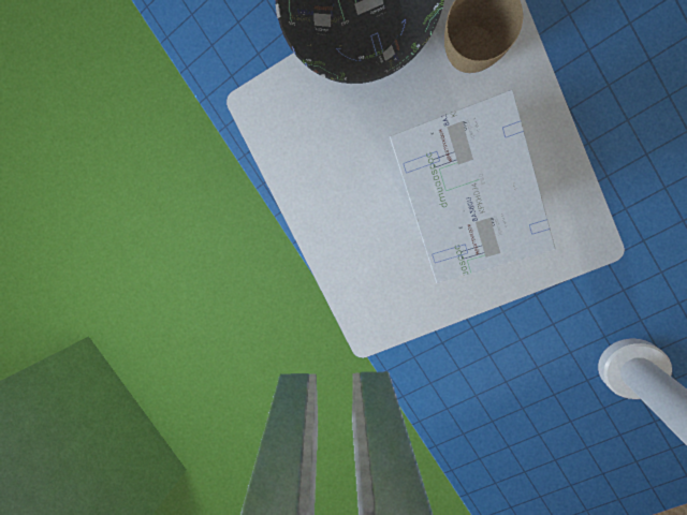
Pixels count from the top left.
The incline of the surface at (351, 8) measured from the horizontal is 0°.
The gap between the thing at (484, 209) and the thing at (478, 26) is 61 millimetres.
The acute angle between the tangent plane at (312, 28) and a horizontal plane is 57°.
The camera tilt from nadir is 16°.
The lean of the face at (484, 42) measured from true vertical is 90°.
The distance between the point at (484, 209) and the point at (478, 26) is 344 millimetres.
